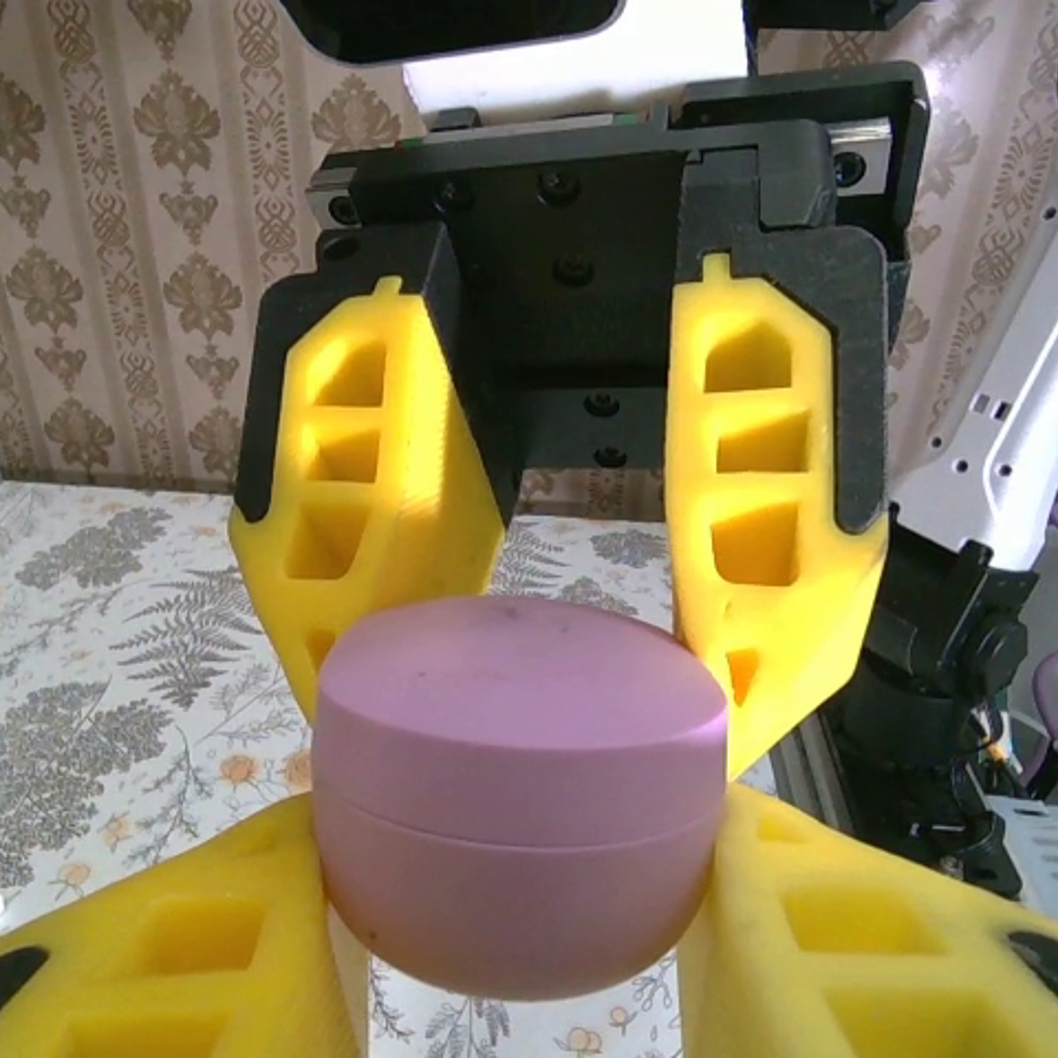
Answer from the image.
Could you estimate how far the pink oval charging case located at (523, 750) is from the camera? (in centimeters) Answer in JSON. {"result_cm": 6.5}
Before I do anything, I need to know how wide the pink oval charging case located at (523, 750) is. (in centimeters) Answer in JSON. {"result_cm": 3.5}
